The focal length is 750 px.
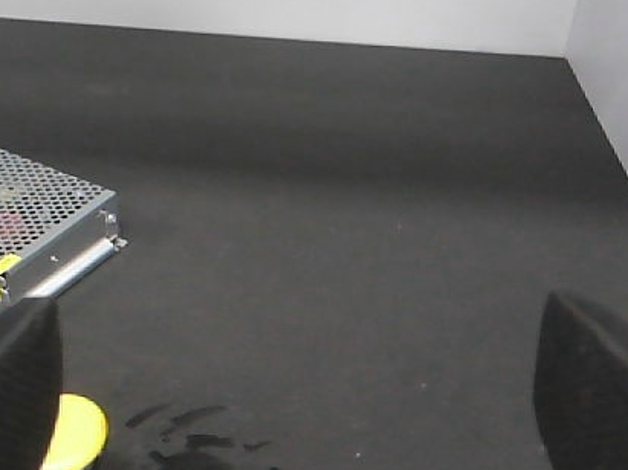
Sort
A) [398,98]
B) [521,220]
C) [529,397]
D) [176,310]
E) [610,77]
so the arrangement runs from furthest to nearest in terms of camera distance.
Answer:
[398,98], [610,77], [521,220], [176,310], [529,397]

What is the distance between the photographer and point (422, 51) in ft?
2.666

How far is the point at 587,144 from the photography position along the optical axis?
2.150 feet

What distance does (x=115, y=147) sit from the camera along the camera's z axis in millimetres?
617

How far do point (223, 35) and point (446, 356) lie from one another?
509mm

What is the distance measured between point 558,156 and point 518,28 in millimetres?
225

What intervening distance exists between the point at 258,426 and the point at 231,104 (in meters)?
0.365

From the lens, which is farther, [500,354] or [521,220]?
[521,220]

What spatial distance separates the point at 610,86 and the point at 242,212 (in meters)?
0.354

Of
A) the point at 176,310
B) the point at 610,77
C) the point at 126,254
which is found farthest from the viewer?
the point at 610,77

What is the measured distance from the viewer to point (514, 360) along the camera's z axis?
0.445m

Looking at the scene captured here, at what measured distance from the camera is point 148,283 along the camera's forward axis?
485 mm

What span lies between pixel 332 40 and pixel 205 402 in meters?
0.518

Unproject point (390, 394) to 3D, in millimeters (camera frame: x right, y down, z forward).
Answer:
(41, 86, 422)

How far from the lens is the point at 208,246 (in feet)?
1.700

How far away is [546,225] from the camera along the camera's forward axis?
21.91 inches

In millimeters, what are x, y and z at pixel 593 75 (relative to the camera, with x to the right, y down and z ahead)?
(264, -152, 716)

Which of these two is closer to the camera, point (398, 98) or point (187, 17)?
point (398, 98)

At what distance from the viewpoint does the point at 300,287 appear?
0.488m

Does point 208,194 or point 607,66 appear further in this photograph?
point 607,66

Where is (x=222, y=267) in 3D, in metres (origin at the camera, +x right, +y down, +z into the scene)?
(-0.061, 0.022, 0.501)

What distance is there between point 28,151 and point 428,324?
35.2 cm

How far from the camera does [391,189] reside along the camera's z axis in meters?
0.586
